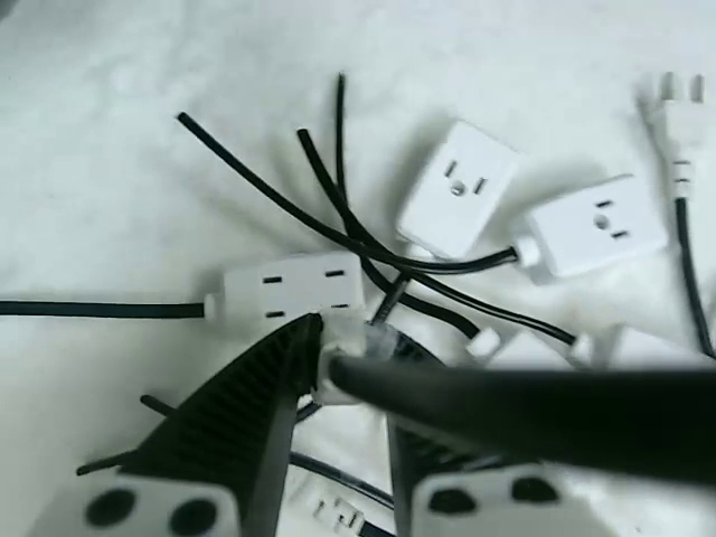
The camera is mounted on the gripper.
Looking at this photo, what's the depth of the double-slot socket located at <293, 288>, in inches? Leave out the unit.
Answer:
6.8
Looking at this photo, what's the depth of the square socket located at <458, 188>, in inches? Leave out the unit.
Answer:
7.3
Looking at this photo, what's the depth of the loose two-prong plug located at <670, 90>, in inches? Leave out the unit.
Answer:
8.1
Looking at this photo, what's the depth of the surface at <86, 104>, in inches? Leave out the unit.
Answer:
8.0
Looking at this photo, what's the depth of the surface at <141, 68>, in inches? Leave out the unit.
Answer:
8.2
